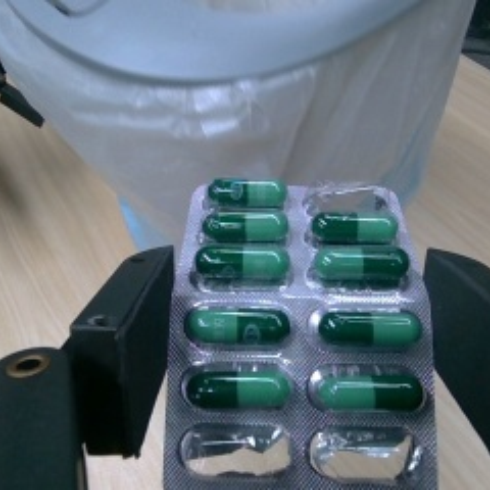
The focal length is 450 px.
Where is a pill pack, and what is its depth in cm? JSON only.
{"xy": [301, 403], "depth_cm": 7.8}
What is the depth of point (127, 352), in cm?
6.5
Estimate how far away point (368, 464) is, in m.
0.075
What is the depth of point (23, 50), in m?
0.171
